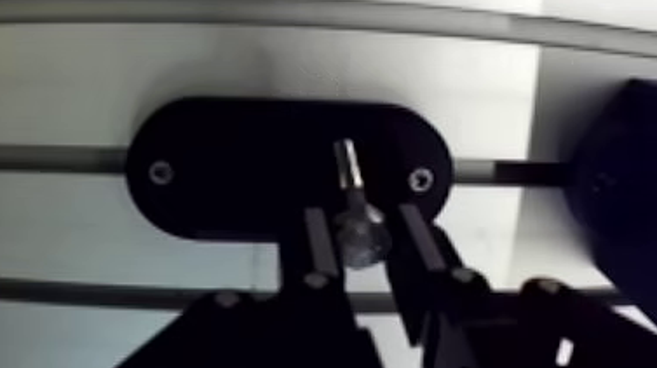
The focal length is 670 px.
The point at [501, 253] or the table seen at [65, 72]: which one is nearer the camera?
the table seen at [65, 72]
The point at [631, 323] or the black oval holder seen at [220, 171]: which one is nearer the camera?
the point at [631, 323]
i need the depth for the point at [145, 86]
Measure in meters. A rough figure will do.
approx. 0.20 meters
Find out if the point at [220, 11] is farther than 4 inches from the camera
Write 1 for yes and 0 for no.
1
